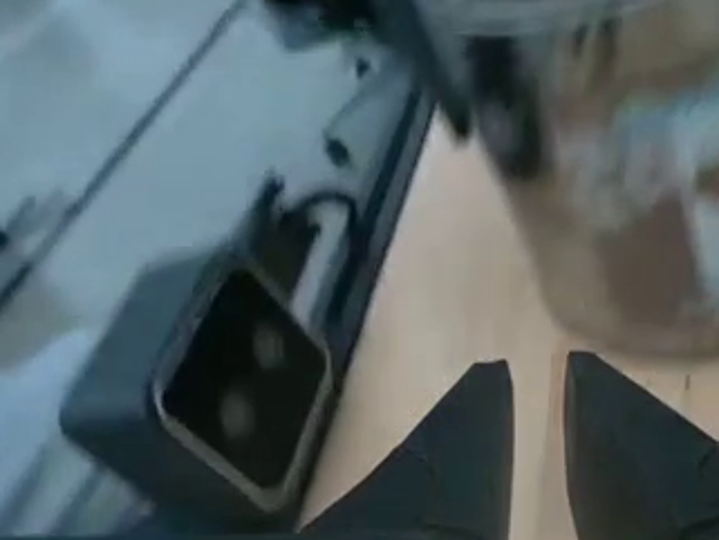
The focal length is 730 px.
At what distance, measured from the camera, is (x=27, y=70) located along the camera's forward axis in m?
3.45

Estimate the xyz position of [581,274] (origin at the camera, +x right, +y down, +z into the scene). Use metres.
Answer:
(0.048, 0.001, 0.151)

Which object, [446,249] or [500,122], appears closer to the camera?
[500,122]

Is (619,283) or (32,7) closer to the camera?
(619,283)

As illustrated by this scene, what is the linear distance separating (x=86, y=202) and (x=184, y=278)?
2240 mm

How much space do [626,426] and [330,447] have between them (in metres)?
0.12

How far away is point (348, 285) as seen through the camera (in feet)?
0.74

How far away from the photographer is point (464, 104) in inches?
5.84

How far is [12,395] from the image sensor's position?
63.7 cm

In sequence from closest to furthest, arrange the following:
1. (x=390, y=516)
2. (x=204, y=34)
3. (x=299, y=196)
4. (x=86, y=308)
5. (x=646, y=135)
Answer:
(x=390, y=516) → (x=646, y=135) → (x=299, y=196) → (x=86, y=308) → (x=204, y=34)

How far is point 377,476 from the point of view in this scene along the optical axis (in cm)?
6.8

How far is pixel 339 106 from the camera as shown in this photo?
78.33 inches

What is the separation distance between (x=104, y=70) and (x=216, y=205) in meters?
1.44

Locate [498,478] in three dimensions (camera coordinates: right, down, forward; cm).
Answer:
(1.3, 1.9, 6.7)

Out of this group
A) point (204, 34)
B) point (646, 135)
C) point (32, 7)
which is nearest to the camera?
point (646, 135)

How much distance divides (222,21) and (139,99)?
495 millimetres

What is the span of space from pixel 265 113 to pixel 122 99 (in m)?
0.83

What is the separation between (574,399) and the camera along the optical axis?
0.09 m

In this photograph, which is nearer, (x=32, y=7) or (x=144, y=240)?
(x=144, y=240)

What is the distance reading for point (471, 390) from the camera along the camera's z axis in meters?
0.09

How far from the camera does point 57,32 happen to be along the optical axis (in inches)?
145.51

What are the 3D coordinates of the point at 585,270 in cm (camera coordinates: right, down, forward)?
(4.8, 0.0, 14.9)

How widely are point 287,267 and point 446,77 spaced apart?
0.07m
